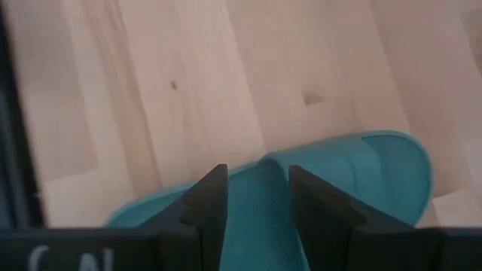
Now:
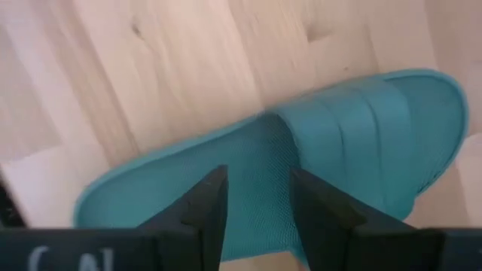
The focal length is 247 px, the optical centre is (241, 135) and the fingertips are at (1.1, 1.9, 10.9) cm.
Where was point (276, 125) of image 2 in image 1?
[274, 172]
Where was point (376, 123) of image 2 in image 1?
[354, 172]
